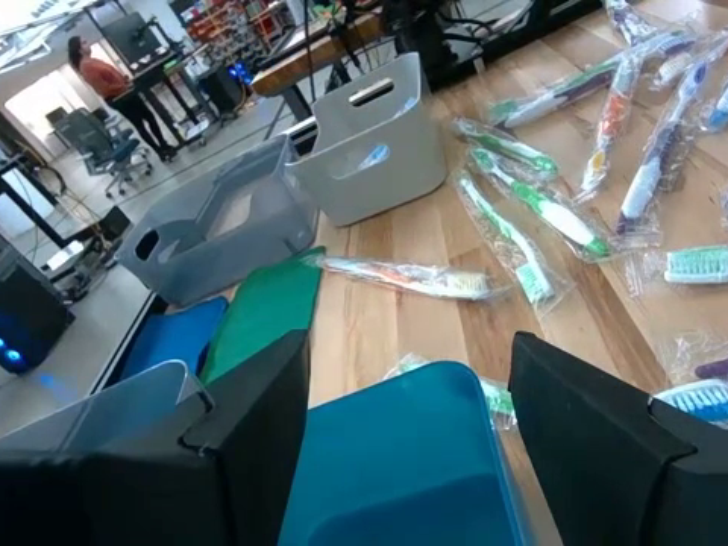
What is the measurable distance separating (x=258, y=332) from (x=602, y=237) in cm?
27.3

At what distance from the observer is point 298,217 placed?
49.0cm

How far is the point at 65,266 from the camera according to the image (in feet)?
12.447

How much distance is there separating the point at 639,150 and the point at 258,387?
37.4 centimetres

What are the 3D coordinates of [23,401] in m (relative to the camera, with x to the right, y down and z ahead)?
(-1.989, 0.749, 2.867)

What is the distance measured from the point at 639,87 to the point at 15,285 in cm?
374.9

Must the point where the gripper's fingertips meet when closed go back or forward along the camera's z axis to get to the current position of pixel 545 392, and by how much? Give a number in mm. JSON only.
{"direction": "back", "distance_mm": 22}

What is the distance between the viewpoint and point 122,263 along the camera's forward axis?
1.700 ft

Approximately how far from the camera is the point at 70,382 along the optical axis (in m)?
2.733

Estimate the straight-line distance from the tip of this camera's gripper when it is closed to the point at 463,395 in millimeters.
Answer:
93

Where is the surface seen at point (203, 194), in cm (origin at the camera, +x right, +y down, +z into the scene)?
(-23.4, -11.4, 72.3)

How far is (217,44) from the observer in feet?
17.844

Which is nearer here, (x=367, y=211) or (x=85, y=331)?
(x=367, y=211)

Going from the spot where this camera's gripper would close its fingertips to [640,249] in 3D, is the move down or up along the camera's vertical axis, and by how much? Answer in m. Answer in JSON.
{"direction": "up", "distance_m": 0.034}

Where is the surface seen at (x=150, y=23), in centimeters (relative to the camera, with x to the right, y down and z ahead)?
(-201.1, -235.6, 465.0)

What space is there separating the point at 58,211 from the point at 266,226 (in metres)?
4.721

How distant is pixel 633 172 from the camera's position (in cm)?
34.5

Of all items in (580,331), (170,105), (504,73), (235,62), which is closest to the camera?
(580,331)

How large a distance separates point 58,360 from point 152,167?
2609 mm

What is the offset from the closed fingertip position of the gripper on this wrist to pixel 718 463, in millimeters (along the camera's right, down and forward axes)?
(30, 2, -53)

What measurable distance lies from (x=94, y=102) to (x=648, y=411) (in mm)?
5397

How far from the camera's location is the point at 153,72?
15.332ft

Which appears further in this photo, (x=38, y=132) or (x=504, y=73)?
(x=38, y=132)

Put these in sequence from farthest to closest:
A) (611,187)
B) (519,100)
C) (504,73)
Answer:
(504,73) > (519,100) > (611,187)

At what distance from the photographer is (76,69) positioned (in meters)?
4.248

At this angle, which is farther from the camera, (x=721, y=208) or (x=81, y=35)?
(x=81, y=35)

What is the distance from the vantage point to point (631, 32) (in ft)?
1.656
